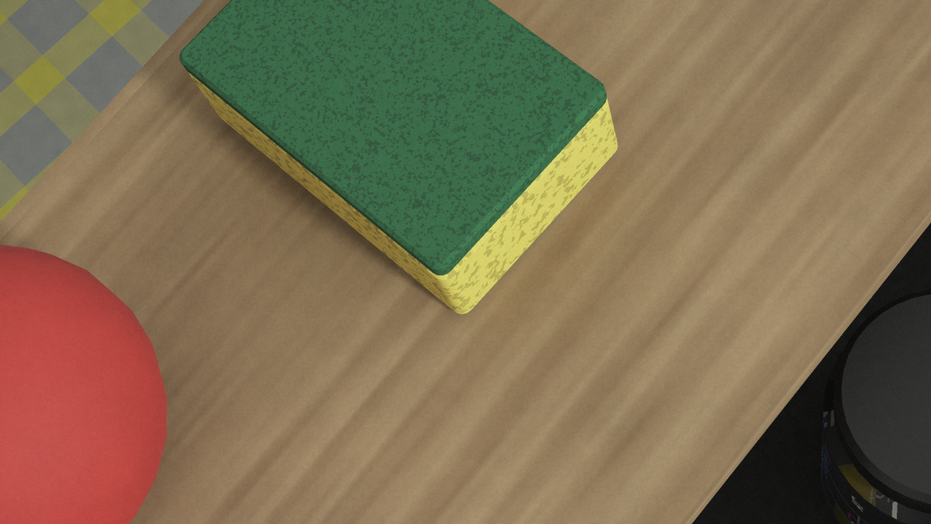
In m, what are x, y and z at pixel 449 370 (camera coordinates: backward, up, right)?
(-0.434, -0.027, -0.004)

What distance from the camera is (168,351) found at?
0.45m

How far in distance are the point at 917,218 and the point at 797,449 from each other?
15.6cm

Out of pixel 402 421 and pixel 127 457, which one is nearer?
pixel 127 457

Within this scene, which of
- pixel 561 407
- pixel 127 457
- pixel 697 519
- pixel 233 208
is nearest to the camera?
pixel 127 457

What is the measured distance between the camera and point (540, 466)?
0.42 metres

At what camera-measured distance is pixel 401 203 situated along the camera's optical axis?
415mm

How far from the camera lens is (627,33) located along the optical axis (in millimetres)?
460

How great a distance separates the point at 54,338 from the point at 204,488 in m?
0.07

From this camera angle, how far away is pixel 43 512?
0.38 meters

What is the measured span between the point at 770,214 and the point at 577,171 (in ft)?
0.16

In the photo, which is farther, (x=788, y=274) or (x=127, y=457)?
(x=788, y=274)

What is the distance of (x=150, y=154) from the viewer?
0.47m

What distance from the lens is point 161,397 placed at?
1.340 ft

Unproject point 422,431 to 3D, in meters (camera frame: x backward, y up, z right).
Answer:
(-0.429, -0.043, -0.011)

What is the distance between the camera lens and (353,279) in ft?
1.47

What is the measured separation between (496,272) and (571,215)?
0.03m

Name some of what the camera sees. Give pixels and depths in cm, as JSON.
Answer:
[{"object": "sponge", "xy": [412, 124], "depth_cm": 42.2}]
